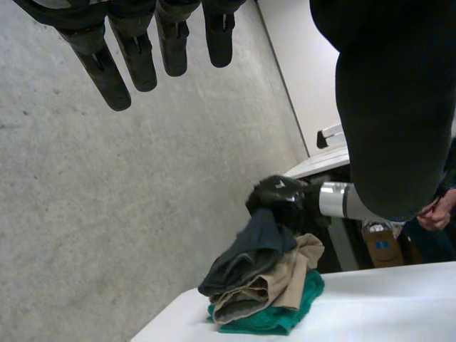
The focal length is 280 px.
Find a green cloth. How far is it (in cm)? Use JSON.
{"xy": [273, 320], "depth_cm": 50.2}
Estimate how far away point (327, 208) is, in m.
0.519
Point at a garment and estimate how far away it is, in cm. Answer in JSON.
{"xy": [278, 288], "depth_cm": 50.8}
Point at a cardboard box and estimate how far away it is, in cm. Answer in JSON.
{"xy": [383, 247], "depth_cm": 170.4}
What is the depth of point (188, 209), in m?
1.016
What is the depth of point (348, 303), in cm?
52.6
